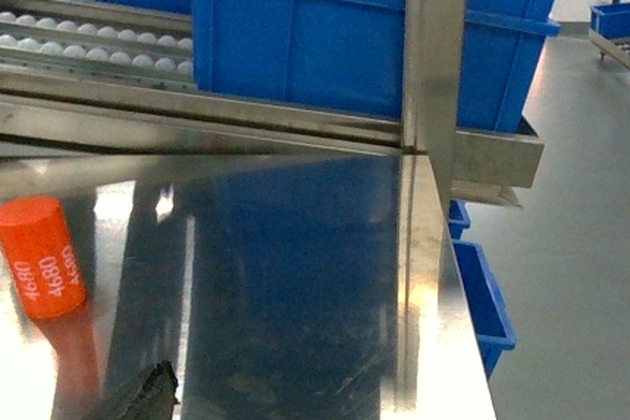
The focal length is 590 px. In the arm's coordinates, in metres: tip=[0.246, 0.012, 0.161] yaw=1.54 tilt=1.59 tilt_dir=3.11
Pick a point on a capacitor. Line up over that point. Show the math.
Capacitor: at (38, 257)
Where the gripper would land: below the image
Gap right in the image ≈ -0.243 m
Gap up in the image ≈ 0.285 m
Image right, in the arm's axes = (cos(yaw), sin(yaw)) = (cos(1.54), sin(1.54)) = (0.031, 1.000)
Image up, in the arm's axes = (-sin(yaw), cos(yaw)) = (-1.000, 0.031)
Move = gap right × image right + gap up × image up = -0.243 × (0.031, 1.000) + 0.285 × (-1.000, 0.031) = (-0.293, -0.234) m
Target = tip + move = (0.246, 0.012) + (-0.293, -0.234) = (-0.047, -0.222) m
Distance to move = √((-0.293)² + (-0.234)²) = 0.375 m
Lined up before the move (within 0.02 m)? 0.375 ≥ 0.02, so no
